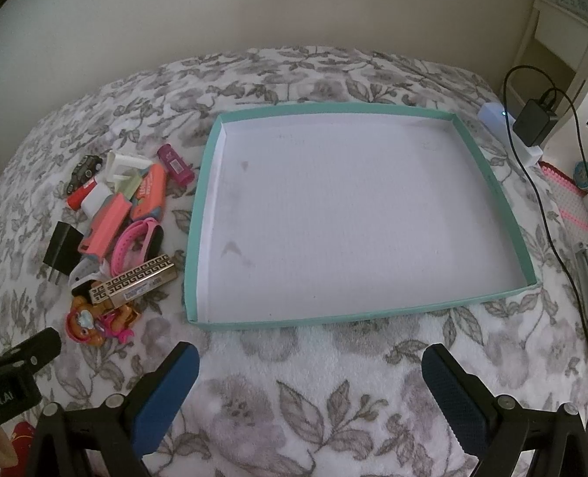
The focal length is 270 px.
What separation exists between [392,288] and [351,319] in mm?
42

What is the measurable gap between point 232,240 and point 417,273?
6.24 inches

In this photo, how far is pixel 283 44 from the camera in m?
0.45

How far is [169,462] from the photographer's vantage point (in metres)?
0.14

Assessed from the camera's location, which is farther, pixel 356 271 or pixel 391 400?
pixel 356 271

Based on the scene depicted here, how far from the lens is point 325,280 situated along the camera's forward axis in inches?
8.08

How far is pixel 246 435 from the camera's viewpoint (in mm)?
152

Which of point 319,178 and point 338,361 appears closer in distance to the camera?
point 338,361

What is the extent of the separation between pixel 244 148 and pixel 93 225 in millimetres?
179

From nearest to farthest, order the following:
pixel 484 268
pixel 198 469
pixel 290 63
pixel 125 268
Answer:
1. pixel 198 469
2. pixel 484 268
3. pixel 125 268
4. pixel 290 63

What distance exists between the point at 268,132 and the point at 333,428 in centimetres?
29.7

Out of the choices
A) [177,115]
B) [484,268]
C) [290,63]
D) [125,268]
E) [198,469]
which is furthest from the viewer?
[290,63]

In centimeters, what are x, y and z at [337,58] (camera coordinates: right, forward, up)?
(7.2, 40.1, 32.9)

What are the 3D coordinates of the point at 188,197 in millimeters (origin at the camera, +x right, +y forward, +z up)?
(-108, 259, 43)

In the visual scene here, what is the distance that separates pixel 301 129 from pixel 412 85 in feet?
0.75

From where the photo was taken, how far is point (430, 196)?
240mm

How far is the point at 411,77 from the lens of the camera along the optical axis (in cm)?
36.9

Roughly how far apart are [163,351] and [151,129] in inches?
12.02

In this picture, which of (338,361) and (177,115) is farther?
(177,115)

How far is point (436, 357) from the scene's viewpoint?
0.272 feet

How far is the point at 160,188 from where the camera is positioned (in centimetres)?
24.9

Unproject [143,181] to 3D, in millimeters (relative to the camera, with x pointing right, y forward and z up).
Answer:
(-161, 252, 64)

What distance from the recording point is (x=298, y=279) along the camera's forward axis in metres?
0.21
